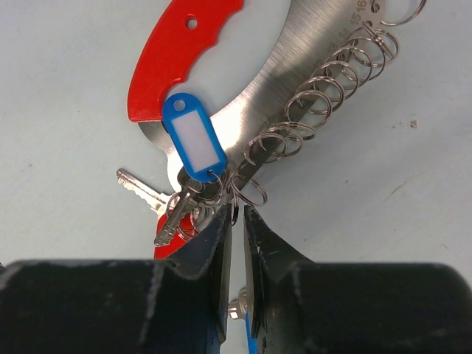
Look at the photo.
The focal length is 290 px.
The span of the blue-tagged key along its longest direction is 5.0 cm.
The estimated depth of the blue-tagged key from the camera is 15.3 cm.
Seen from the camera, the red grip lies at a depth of 14.9 cm.
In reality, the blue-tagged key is 2.3 cm wide.
